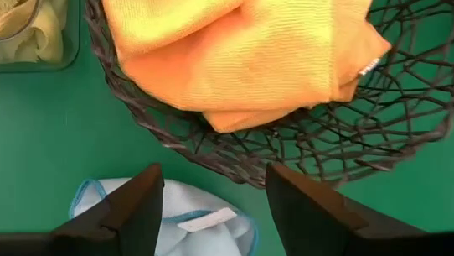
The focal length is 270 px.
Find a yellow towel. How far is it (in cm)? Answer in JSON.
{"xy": [245, 51], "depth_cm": 19.6}
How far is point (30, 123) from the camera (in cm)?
29.2
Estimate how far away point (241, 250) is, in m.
0.275
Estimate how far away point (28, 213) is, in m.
0.285
